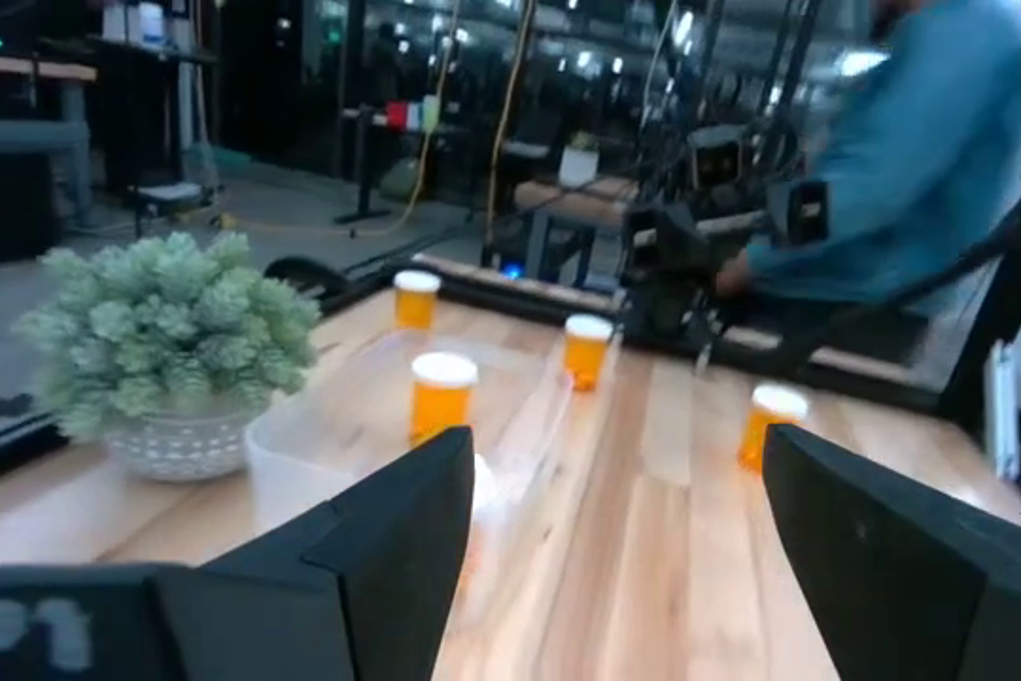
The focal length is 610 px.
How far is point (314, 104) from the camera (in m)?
4.23
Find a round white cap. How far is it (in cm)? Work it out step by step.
Position in the image: (778, 398)
Edge pixels: (753, 391), (807, 409)
Span in pixels = sqrt((807 - 753)**2 + (409 - 391)**2) = 57 px
Real span ~ 4.6 cm
Distance = focal length * real span / span in pixels = 610 * 4.6 / 57 = 49.2 cm
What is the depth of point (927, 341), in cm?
77.3
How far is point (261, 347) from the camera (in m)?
0.36
